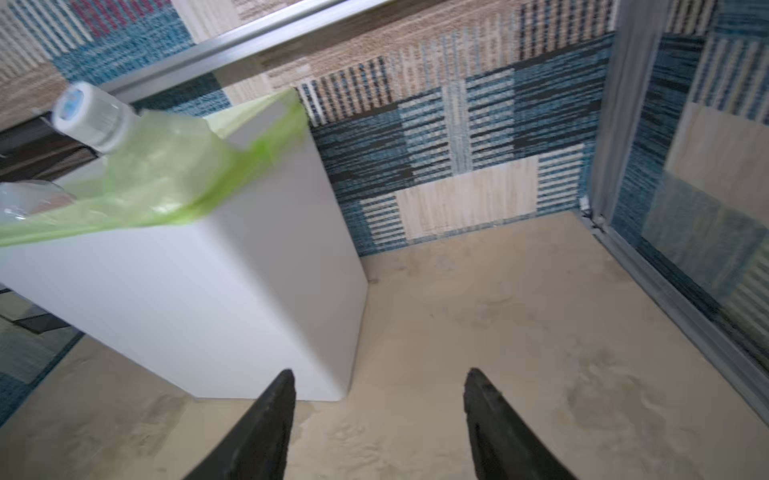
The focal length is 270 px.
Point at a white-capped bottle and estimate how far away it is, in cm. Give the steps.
Location: (89, 117)
Edge pixels: (79, 141), (106, 92)
Size in the image = √((106 − 79)² + (141 − 92)²) = 56 px
Actual size ≈ 2.9 cm
Depth = focal length × actual size / size in the image = 270 × 2.9 / 56 = 14.0 cm
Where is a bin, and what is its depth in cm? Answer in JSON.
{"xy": [208, 283], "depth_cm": 21.8}
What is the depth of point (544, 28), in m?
0.359
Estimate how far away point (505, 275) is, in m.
0.431
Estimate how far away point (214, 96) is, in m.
0.417
